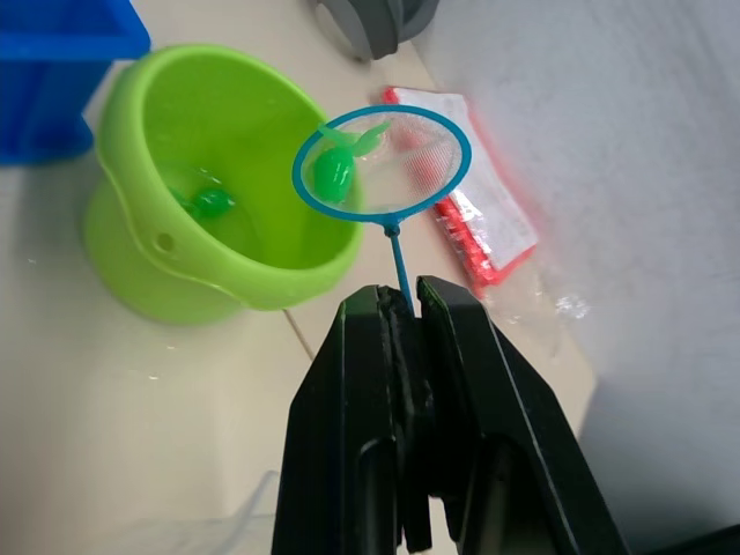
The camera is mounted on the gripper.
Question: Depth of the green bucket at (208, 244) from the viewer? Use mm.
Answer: 171

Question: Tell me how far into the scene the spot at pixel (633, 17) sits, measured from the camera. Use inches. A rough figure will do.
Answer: 19

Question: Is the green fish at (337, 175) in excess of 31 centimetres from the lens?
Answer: no

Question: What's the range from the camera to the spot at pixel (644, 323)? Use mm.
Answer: 579

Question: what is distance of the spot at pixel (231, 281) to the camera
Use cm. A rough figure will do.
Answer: 18

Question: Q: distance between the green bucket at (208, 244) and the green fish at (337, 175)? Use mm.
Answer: 60

